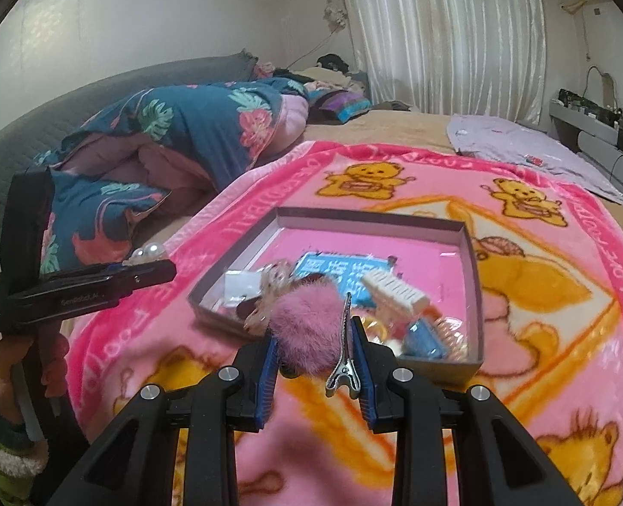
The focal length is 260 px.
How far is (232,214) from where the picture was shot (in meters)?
0.515

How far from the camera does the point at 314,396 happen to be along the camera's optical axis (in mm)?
201

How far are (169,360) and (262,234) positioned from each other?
0.758ft

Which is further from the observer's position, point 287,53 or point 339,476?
point 287,53

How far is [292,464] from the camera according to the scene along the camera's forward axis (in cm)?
15.0

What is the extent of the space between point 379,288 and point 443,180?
404 millimetres

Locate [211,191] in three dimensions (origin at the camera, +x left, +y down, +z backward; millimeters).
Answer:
(271, -168, -663)

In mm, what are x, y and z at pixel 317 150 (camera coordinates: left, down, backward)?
(-15, -291, -712)

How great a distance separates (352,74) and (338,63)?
21.5 centimetres

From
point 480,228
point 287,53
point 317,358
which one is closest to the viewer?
point 317,358

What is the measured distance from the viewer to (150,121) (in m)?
0.441

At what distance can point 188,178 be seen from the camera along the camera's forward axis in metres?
0.584

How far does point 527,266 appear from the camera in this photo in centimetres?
27.8

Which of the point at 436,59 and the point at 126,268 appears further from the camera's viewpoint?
the point at 436,59

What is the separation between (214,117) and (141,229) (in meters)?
0.315

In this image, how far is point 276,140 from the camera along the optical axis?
76.8 centimetres

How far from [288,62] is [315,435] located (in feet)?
9.968

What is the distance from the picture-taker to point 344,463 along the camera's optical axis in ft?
0.484

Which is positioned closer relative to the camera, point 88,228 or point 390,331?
point 390,331

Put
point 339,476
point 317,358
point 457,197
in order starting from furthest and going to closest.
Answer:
1. point 457,197
2. point 339,476
3. point 317,358

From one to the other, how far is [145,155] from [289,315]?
65.9 centimetres

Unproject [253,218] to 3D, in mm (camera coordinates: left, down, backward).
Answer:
(109, -66, -489)

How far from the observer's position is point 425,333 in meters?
0.202
